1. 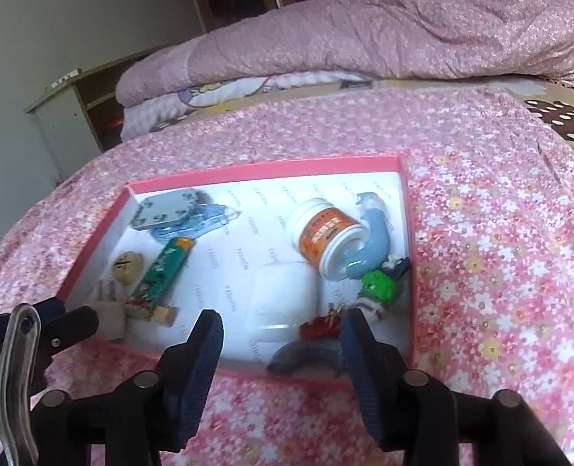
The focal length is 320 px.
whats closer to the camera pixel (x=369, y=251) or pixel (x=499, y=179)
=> pixel (x=369, y=251)
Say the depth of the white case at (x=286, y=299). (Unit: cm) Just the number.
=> 18.9
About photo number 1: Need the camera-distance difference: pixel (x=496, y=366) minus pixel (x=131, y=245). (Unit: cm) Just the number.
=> -15.2
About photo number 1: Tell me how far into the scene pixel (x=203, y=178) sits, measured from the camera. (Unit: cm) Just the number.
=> 30.0
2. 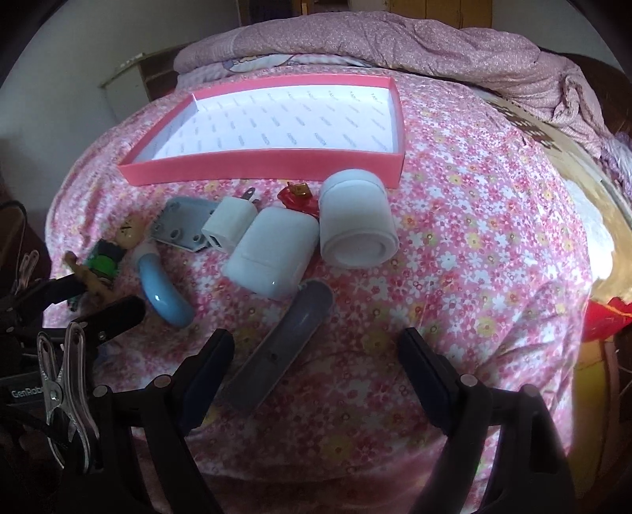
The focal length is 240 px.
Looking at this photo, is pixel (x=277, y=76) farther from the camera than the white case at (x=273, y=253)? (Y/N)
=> Y.
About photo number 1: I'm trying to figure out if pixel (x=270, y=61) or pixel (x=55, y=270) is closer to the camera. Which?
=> pixel (x=55, y=270)
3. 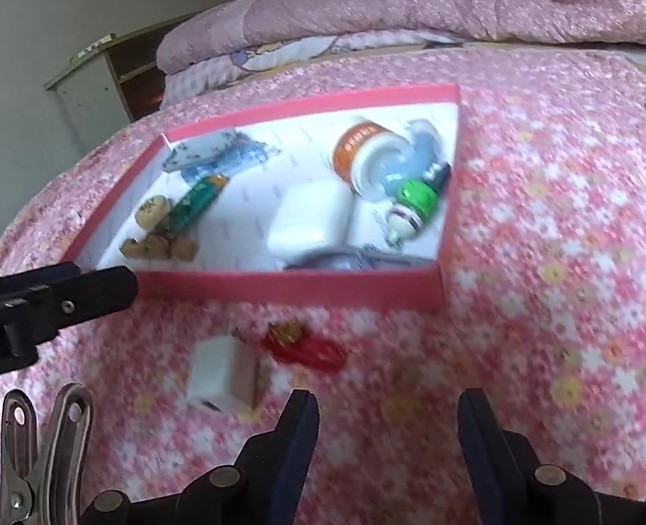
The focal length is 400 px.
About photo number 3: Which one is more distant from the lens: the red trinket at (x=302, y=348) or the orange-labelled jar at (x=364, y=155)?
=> orange-labelled jar
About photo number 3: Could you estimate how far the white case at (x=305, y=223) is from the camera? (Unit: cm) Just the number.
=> 21.0
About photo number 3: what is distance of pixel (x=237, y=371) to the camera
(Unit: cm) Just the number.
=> 17.2
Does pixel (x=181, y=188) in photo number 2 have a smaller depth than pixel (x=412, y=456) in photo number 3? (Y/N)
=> N.
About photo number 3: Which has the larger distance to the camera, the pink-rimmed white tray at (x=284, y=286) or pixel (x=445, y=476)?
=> pink-rimmed white tray at (x=284, y=286)
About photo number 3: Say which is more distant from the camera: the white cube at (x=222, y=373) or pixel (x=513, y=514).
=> white cube at (x=222, y=373)
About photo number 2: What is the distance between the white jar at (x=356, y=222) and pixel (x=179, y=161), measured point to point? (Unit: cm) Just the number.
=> 15.9
